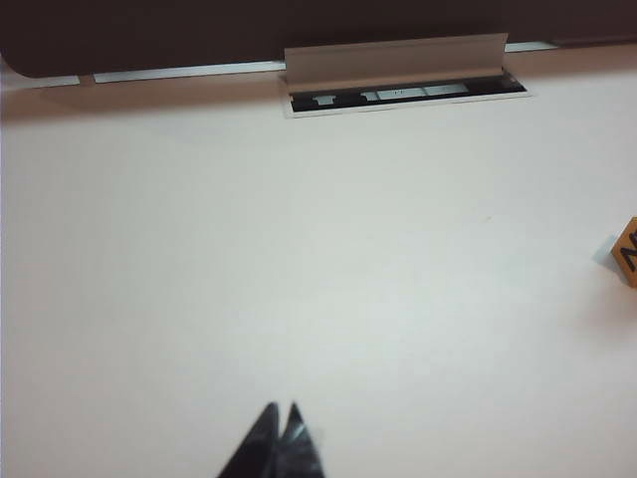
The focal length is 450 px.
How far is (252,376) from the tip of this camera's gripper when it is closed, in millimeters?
296

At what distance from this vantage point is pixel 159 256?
0.471 m

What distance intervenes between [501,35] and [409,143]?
298 millimetres

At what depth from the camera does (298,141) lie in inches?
24.43

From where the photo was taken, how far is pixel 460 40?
741 mm

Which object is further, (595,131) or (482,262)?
(595,131)

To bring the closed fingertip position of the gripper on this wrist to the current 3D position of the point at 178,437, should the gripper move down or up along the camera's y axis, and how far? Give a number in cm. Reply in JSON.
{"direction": "down", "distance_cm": 11.1}

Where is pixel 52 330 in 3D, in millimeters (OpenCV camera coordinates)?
(-247, 81, 408)

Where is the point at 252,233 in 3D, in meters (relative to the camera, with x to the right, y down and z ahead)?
(-0.082, -0.007, 0.495)

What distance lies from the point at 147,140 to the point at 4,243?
0.220 m

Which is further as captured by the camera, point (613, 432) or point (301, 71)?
point (301, 71)

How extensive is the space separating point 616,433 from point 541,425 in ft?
0.182

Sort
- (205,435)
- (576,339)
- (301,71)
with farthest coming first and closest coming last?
(301,71)
(576,339)
(205,435)

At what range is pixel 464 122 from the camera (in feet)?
2.147

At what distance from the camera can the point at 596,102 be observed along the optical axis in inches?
27.44

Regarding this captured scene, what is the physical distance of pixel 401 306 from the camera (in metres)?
0.427

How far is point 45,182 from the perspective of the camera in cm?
55.7

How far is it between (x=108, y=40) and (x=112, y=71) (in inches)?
1.99

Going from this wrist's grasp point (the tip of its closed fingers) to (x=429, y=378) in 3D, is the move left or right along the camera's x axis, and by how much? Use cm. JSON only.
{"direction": "right", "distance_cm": 9.4}

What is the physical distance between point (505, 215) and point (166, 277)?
0.374m

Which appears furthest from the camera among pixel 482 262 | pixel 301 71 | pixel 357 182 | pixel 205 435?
pixel 301 71

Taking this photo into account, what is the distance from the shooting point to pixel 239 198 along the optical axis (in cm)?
53.6

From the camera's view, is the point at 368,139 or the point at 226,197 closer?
the point at 226,197

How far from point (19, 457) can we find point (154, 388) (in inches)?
4.03

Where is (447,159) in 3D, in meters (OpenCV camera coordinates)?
(0.158, -0.105, 0.592)

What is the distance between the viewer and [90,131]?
0.636 metres

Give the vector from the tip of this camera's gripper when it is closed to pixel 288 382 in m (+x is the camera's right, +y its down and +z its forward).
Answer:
(-0.023, 0.080, 0.278)
